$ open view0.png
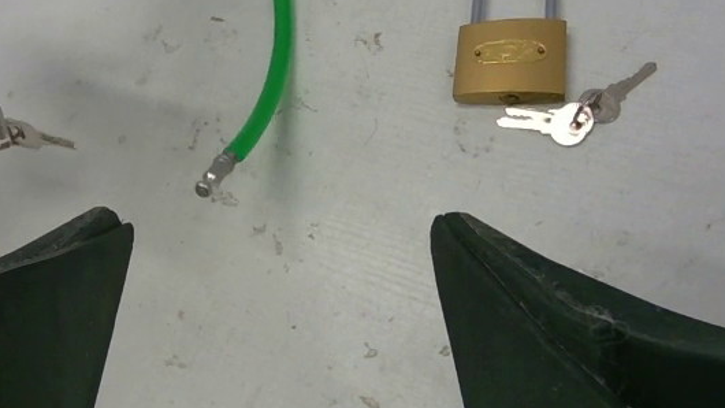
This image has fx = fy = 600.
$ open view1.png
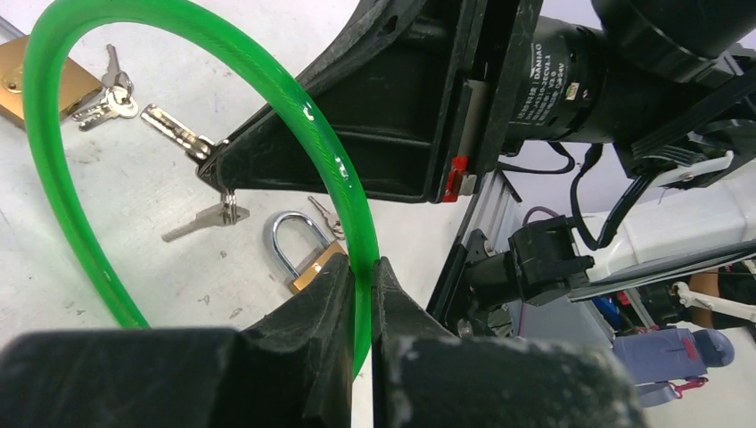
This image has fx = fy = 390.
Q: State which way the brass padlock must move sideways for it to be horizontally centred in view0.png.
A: Left.
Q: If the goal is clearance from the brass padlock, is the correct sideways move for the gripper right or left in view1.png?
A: Right.
